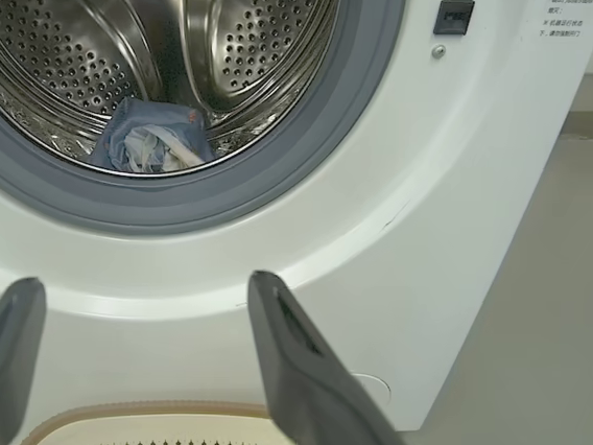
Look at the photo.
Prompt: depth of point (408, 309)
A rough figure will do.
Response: 46 centimetres

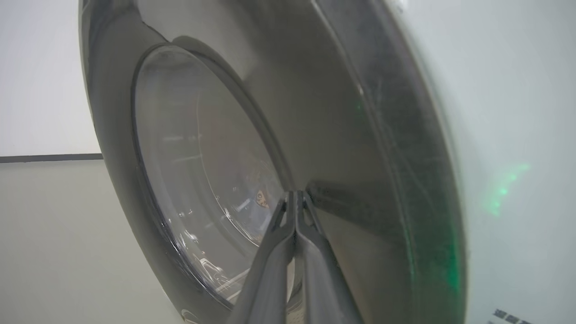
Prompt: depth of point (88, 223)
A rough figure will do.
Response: 83 centimetres

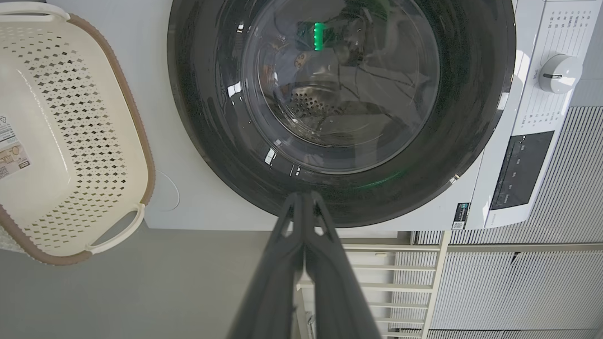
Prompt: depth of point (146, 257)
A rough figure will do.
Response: 62 centimetres

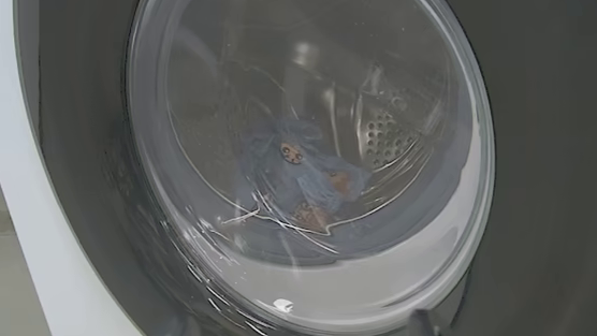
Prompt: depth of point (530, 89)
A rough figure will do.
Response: 24 centimetres

